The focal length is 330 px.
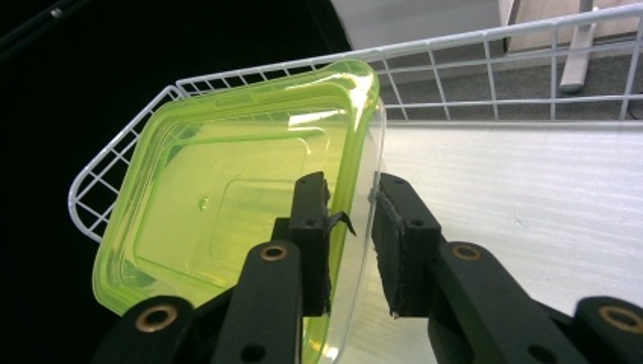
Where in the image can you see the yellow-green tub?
(226, 205)

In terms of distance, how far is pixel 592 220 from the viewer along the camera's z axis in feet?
0.407

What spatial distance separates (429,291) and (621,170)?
0.374 ft

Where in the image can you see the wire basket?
(486, 61)

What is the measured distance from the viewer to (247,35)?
4.352 feet

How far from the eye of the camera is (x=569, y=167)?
0.141 metres

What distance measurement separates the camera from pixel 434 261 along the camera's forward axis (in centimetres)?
7.4

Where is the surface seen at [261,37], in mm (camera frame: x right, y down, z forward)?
(-235, -573, 1305)

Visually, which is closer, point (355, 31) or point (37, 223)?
point (37, 223)

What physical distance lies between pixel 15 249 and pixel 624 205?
1.245 metres

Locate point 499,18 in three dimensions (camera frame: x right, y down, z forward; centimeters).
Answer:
(77.5, -70.5, 141.7)

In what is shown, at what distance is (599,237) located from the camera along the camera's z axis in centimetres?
12.0

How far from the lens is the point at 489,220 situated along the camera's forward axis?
0.141 metres

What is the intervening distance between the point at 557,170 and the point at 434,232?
0.105 m

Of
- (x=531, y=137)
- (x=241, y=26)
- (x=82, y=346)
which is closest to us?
(x=531, y=137)

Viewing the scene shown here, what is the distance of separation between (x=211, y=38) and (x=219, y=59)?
0.078 meters

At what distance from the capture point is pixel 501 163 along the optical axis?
0.157 m

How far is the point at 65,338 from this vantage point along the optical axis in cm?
101.5

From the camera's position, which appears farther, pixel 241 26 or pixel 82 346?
pixel 241 26
